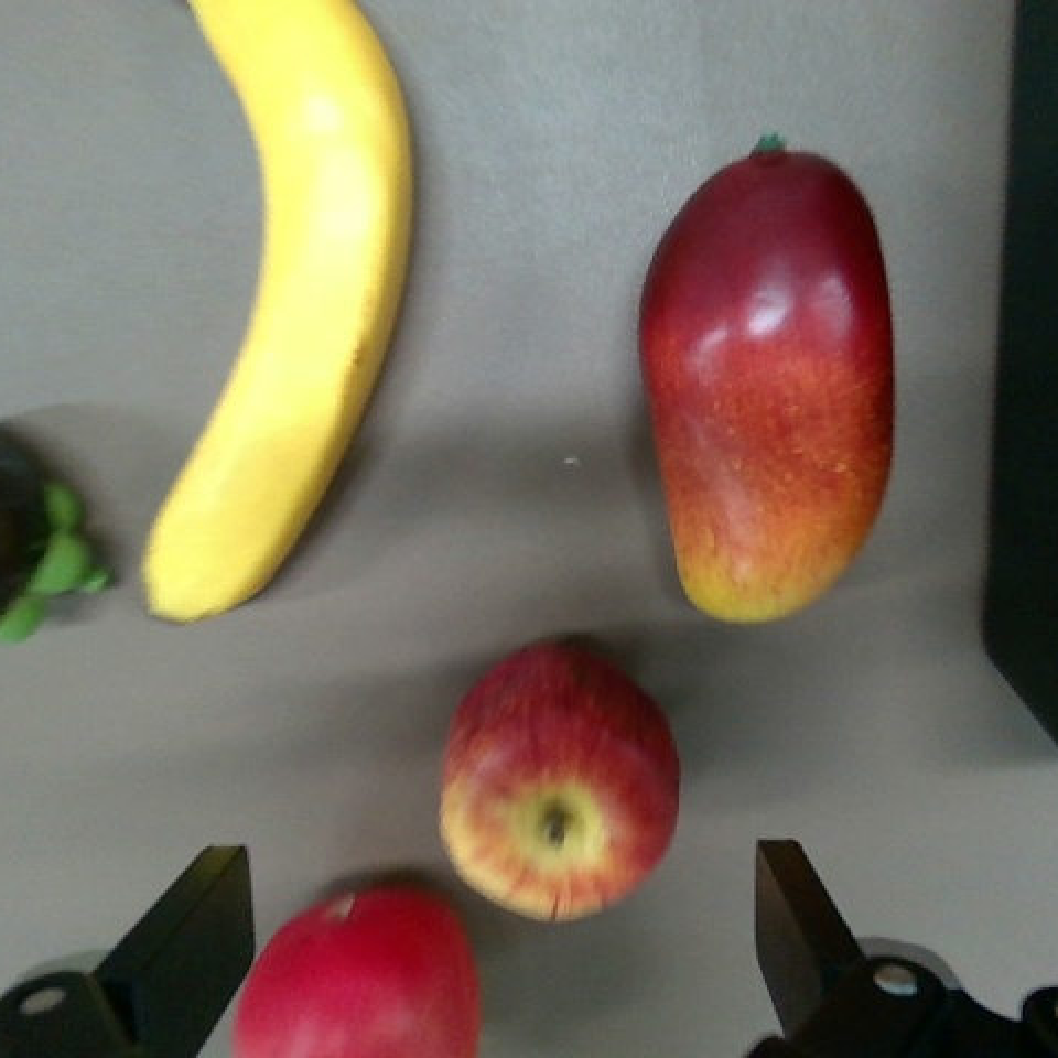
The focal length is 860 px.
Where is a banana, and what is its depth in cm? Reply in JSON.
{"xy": [292, 287], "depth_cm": 21.0}
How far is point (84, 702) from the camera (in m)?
0.283
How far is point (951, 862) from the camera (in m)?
0.297
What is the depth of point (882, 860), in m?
0.297
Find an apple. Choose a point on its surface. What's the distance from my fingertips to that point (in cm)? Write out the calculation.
Where the fingertips would meet: at (508, 861), depth ~ 16.4 cm
Apple: at (560, 776), depth ~ 22.5 cm
Ahead = object depth - fingertip depth = 22.5 - 16.4 = 6.1 cm
Right of the fingertips ~ 1.0 cm
Down from the fingertips ~ 0.1 cm
Distance = sqrt(ahead**2 + right**2 + down**2) = sqrt(6.1**2 + 1.0**2 + 0.1**2) = 6.2 cm
